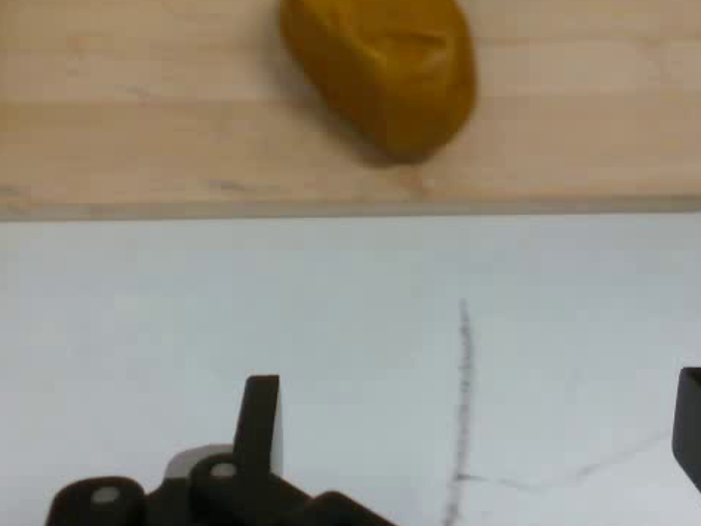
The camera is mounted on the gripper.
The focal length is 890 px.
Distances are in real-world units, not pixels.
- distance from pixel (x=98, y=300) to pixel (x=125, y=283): 1.2 cm.
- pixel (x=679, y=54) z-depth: 39.2 cm.
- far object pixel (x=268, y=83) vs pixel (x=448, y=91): Pixel (x=268, y=83).
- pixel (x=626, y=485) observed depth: 33.6 cm.
